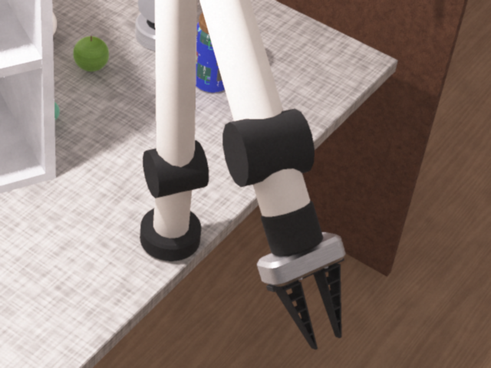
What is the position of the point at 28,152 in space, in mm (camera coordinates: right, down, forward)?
(-354, -52, 1916)

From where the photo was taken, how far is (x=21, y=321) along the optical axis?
169.2cm

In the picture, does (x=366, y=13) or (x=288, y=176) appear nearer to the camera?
(x=288, y=176)

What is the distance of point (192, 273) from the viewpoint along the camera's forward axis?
291.8 cm

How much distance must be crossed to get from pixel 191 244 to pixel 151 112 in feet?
1.12

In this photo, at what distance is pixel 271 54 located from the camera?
219.0cm

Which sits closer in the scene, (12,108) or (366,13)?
(12,108)

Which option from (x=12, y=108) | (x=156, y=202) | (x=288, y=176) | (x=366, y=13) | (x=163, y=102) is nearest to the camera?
(x=288, y=176)

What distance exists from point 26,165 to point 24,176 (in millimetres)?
27

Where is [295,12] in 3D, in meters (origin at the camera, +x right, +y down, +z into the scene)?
(0.098, -0.335, 2.292)

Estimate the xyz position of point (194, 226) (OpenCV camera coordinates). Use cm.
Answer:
(-7.9, 6.6, 181.1)

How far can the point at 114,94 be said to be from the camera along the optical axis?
2.06 meters

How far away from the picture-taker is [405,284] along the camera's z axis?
296.3 cm

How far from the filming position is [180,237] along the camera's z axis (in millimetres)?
1792

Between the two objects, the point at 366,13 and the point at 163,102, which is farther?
the point at 366,13

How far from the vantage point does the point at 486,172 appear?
328.9 centimetres

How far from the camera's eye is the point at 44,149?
6.065ft

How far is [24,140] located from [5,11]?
0.24m

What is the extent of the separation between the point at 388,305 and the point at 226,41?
171.5 cm

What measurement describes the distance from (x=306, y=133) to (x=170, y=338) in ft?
5.21

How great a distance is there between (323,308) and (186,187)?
1241 millimetres

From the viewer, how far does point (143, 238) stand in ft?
5.90

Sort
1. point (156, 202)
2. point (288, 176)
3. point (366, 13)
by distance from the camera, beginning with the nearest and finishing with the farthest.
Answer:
point (288, 176) → point (156, 202) → point (366, 13)
